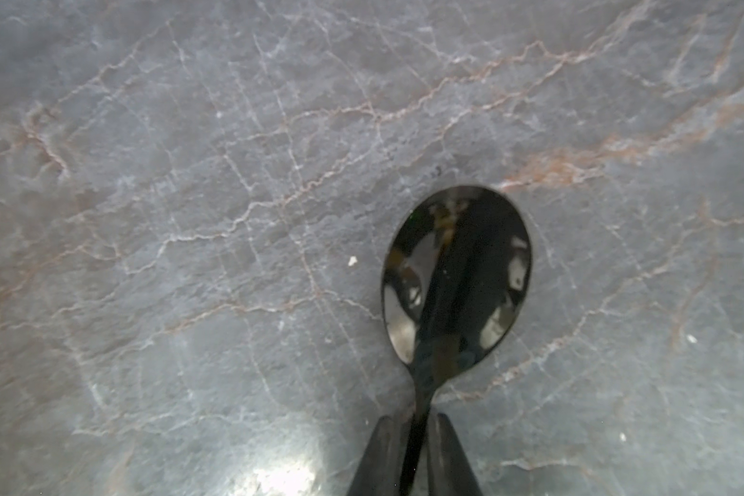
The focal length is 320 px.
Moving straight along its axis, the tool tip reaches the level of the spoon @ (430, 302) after 0.6 cm.
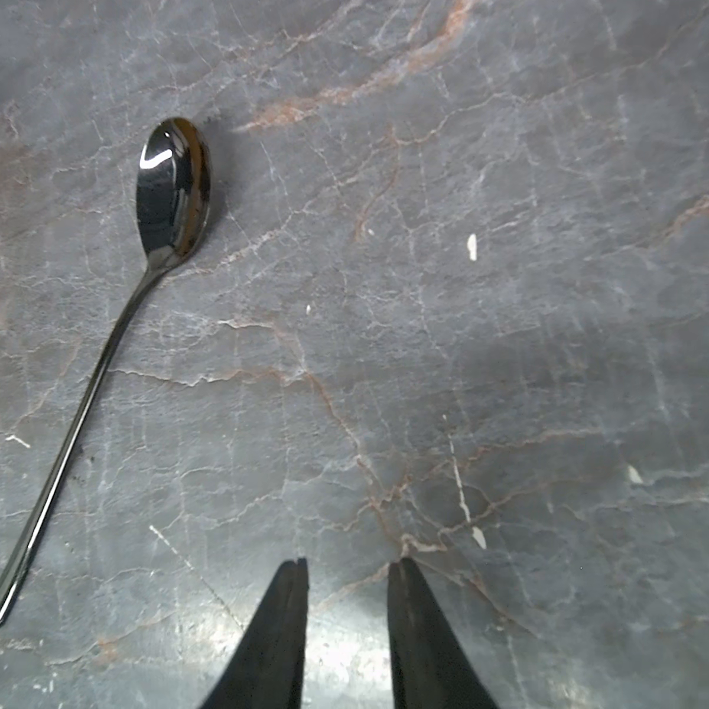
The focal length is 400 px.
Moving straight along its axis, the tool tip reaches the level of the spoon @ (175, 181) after 10.0 cm.
